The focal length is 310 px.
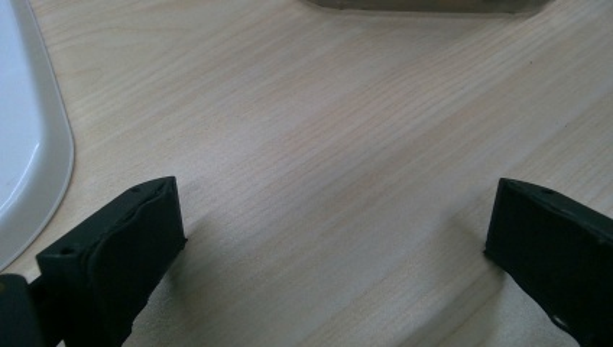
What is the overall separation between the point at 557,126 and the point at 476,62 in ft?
0.130

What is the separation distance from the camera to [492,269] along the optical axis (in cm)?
9.7

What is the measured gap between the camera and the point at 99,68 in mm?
132

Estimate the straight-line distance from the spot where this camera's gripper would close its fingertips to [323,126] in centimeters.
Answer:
2.6

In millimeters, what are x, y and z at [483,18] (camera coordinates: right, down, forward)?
(81, -72, 143)

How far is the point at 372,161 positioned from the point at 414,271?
39 millimetres

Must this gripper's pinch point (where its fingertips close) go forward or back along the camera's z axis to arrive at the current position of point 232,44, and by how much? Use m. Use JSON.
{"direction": "forward", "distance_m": 0.024}

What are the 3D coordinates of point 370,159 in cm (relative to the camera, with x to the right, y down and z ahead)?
(2.3, -0.5, 11.3)

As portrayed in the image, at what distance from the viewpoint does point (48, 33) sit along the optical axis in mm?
141

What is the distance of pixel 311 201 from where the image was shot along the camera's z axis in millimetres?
107

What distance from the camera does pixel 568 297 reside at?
0.208 feet

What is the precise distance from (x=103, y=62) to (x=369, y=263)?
136 millimetres

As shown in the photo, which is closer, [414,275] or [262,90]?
[414,275]

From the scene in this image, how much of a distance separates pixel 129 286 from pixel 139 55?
109mm

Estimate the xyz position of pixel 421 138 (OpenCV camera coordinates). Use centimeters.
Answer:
(4.3, -1.3, 11.7)

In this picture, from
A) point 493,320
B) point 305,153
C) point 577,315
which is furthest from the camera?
point 305,153

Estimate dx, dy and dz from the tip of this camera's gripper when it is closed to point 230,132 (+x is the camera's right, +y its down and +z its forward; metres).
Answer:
(-0.038, -0.023, 0.005)

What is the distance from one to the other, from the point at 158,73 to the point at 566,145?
0.162 m

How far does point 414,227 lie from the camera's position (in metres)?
0.103

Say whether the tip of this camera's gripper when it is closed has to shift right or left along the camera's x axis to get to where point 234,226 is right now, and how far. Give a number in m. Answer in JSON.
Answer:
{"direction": "left", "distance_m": 0.033}

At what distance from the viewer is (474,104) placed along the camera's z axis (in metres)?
0.123

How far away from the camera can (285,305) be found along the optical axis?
9.3cm

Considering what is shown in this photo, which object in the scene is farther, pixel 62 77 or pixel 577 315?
pixel 62 77

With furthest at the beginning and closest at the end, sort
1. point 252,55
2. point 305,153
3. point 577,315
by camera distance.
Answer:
1. point 252,55
2. point 305,153
3. point 577,315

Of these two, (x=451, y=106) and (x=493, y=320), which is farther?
(x=451, y=106)

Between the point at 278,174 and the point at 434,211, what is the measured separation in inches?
2.15

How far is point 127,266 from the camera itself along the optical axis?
0.064m
